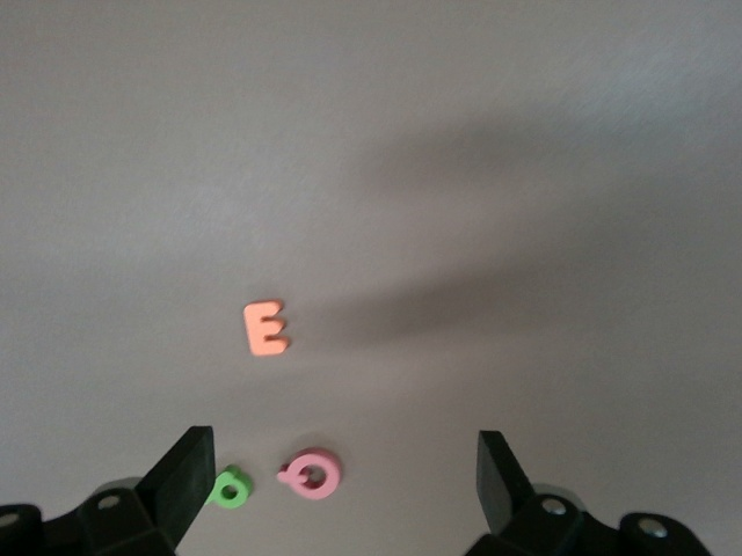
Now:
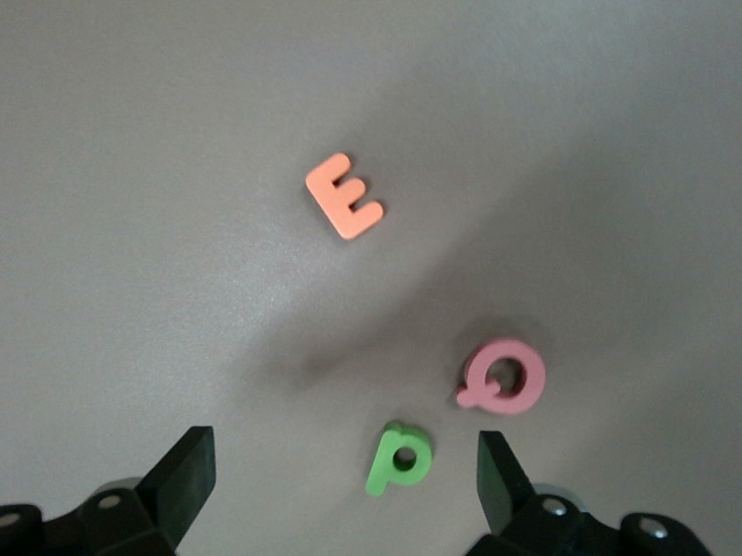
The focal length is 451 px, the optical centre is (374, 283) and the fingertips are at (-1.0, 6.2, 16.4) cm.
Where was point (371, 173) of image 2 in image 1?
[290, 317]
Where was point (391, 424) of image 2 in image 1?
[232, 467]
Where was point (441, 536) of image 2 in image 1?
[233, 544]
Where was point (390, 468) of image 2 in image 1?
[217, 494]
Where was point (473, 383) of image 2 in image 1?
[291, 470]
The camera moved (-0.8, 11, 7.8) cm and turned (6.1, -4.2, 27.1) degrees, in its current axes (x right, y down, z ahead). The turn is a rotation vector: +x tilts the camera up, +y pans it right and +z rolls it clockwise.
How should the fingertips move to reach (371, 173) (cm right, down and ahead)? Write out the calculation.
In image 1: (290, 317)
Lens distortion: small
Without the rotation = (290, 317) rotated by (-6.1, 4.2, -27.1) degrees = (357, 391)
Shift in y = 391 - 173 = 218 px
Pixels from centre = 391 - 283 = 108 px
Depth = (focal length * move down - pixels from centre * move ahead) / shift = (451 * 11 - 108 * 7.8) / 218 = (4961 - 842.4) / 218 = 4118.6 / 218 = 18.9 cm
Right of the camera = (x - centre x) * depth / focal length = (371 - 374) * 18.9 / 451 = -0.1 cm
Down from the camera = (y - centre y) * depth / focal length = (173 - 283) * 18.9 / 451 = -4.6 cm
Offset = (right, down, depth) - fingertips = (-0.1, -4.6, 18.9) - (-1.0, 6.2, 16.4) = (0.9, -10.8, 2.5) cm
Between the fingers? no
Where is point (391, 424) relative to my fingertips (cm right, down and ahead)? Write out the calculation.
In image 1: (232, 467)
Lens distortion: small
Without the rotation = (232, 467) rotated by (-6.1, 4.2, -27.1) degrees = (374, 561)
Shift in y = 561 - 424 = 137 px
Pixels from centre = 561 - 283 = 278 px
Depth = (focal length * move down - pixels from centre * move ahead) / shift = (451 * 11 - 278 * 7.8) / 137 = (4961 - 2168.4) / 137 = 2792.6 / 137 = 20.4 cm
Right of the camera = (x - centre x) * depth / focal length = (391 - 374) * 20.4 / 451 = 0.8 cm
Down from the camera = (y - centre y) * depth / focal length = (424 - 283) * 20.4 / 451 = 6.4 cm
Offset = (right, down, depth) - fingertips = (0.8, 6.4, 20.4) - (-1.0, 6.2, 16.4) = (1.8, 0.2, 4.0) cm
Between the fingers? no
